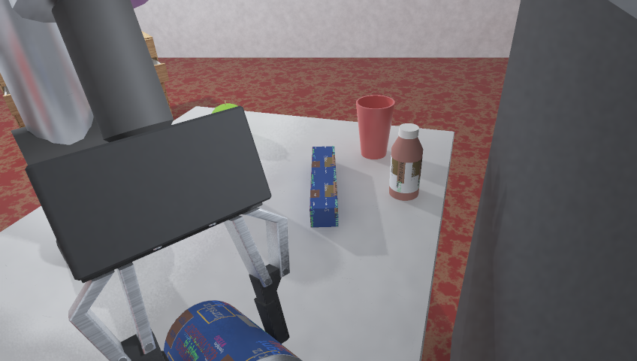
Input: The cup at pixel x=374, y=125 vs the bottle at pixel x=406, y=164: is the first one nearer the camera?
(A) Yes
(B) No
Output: (B)
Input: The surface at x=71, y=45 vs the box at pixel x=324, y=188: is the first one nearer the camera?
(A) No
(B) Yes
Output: (B)
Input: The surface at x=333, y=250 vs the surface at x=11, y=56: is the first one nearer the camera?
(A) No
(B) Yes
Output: (A)
